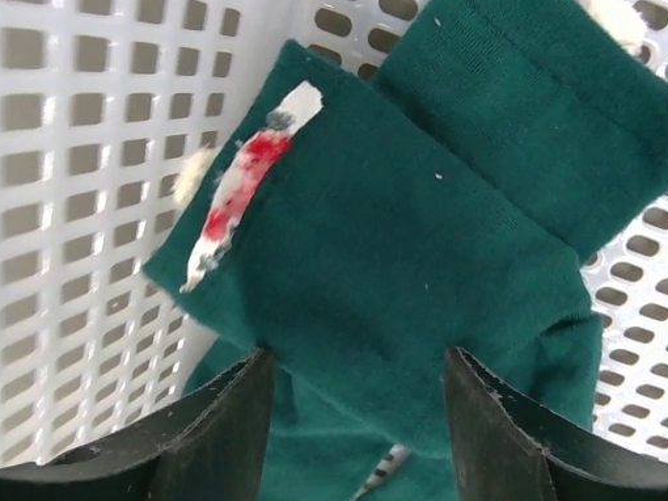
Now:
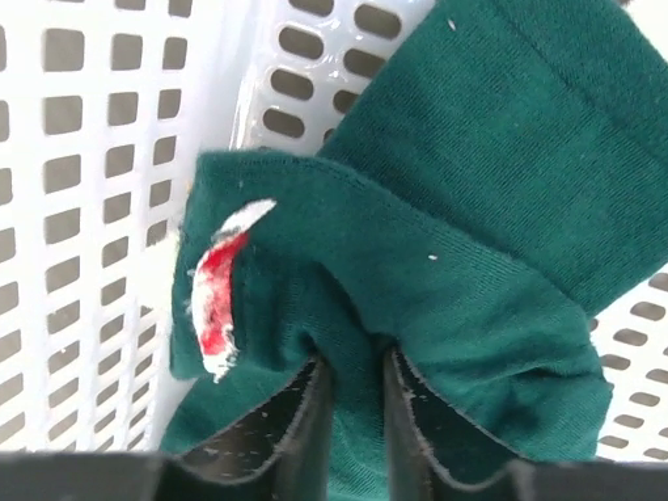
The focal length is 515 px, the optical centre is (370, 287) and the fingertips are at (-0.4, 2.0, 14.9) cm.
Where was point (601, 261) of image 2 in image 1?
[580, 219]
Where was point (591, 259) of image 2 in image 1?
[571, 217]
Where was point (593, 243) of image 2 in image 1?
[572, 203]
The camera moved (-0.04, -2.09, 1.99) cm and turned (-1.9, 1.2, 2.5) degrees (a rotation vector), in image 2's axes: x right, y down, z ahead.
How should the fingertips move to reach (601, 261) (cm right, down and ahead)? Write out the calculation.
In image 1: (580, 219)
Lens distortion: small
With the camera's turn undone = (580, 219) rotated by (1.9, -1.2, -2.5) degrees = (565, 193)
Disparity in y = 193 − 261 = -68 px
Pixels from centre = 193 − 287 = -94 px
Depth = (focal length × move down − pixels from centre × move ahead) / disparity = (515 × (-2.09) − (-94) × 1.99) / (-68) = (-1076.35 − (-187.06)) / (-68) = -889.29 / (-68) = 13.1 cm
Right of the camera = (x − centre x) × depth / focal length = (601 − 370) × 13.1 / 515 = 5.9 cm
Down from the camera = (y − centre y) × depth / focal length = (261 − 287) × 13.1 / 515 = -0.7 cm
Offset = (right, down, depth) − fingertips = (5.9, -0.7, 13.1) − (-0.4, 2.0, 14.9) = (6.3, -2.7, -1.8) cm
Is that point where the fingertips would close? no
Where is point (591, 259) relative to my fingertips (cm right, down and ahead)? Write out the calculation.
In image 1: (571, 217)
Lens distortion: small
With the camera's turn undone = (571, 217) rotated by (1.9, -1.2, -2.5) degrees = (556, 192)
Disparity in y = 192 − 259 = -67 px
Pixels from centre = 192 − 287 = -95 px
Depth = (focal length × move down − pixels from centre × move ahead) / disparity = (515 × (-2.09) − (-95) × 1.99) / (-67) = (-1076.35 − (-189.05)) / (-67) = -887.3 / (-67) = 13.2 cm
Right of the camera = (x − centre x) × depth / focal length = (591 − 370) × 13.2 / 515 = 5.7 cm
Down from the camera = (y − centre y) × depth / focal length = (259 − 287) × 13.2 / 515 = -0.7 cm
Offset = (right, down, depth) − fingertips = (5.7, -0.7, 13.2) − (-0.4, 2.0, 14.9) = (6.1, -2.7, -1.7) cm
Is that point where the fingertips would close? no
